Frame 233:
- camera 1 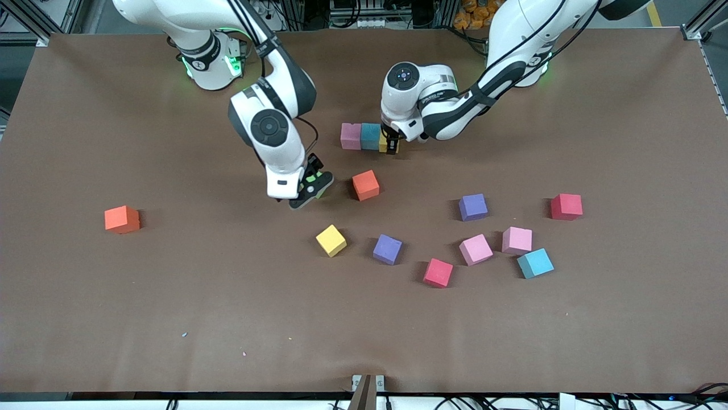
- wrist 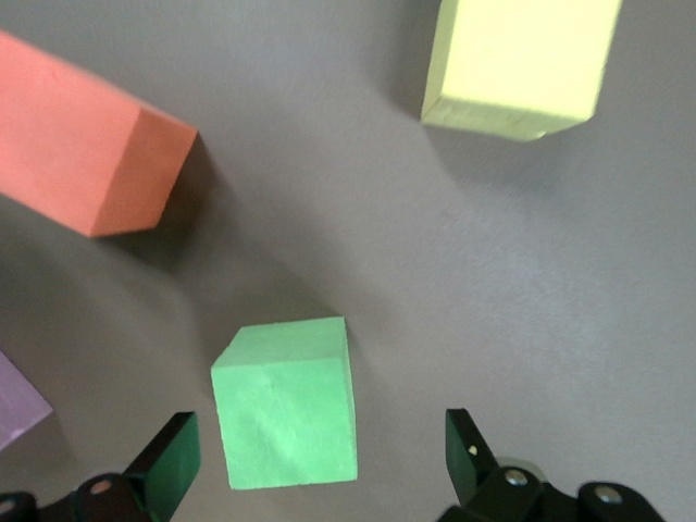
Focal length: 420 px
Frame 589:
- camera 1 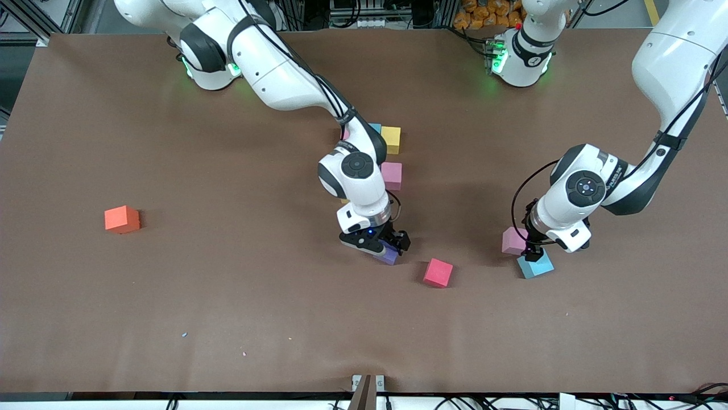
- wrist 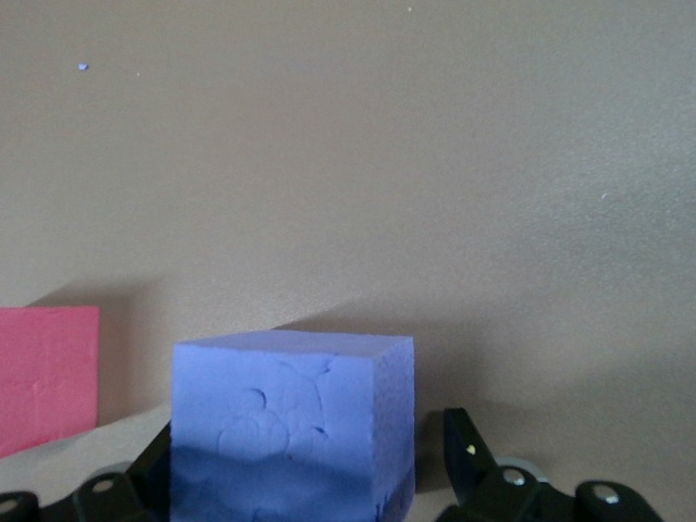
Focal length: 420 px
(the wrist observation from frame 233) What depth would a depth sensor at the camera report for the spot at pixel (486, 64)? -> Somewhere near 159 millimeters.
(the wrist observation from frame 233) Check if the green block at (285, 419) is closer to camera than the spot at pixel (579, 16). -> no
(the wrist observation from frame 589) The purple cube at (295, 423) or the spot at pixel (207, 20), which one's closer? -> I'd say the purple cube at (295, 423).
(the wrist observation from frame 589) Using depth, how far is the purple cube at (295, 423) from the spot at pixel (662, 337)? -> Roughly 121 millimeters in a straight line.
